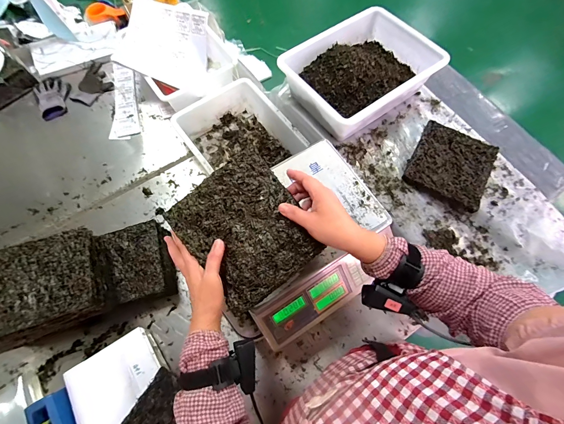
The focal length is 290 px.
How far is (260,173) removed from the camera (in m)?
0.455

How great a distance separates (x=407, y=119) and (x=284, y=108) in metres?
0.340

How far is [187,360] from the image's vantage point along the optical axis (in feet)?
1.273

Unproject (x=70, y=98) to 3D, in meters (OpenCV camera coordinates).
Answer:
(-0.732, -0.392, 1.002)

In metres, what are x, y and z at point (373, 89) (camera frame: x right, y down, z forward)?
(0.234, -0.310, 0.739)

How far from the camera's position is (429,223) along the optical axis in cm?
68.3

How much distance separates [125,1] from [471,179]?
132.1 cm

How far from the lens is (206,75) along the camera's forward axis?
1033mm

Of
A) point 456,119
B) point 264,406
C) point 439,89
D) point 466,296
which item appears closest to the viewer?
point 466,296

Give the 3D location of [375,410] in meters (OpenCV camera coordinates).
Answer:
(0.091, 0.194, 0.283)

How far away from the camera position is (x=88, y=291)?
0.592m

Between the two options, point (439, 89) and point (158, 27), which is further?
point (439, 89)

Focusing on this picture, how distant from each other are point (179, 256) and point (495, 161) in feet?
2.534

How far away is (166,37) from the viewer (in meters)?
0.993

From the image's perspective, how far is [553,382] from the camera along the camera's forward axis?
0.211m

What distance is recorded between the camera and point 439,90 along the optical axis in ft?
4.505

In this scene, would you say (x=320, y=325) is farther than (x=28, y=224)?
No

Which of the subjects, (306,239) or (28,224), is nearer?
(306,239)

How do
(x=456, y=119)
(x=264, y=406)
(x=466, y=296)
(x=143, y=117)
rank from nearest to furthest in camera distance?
(x=466, y=296), (x=264, y=406), (x=456, y=119), (x=143, y=117)

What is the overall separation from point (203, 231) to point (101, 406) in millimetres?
497

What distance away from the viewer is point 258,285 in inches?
17.29

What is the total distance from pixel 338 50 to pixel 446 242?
21.86 inches

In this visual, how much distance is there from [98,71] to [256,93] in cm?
61.7
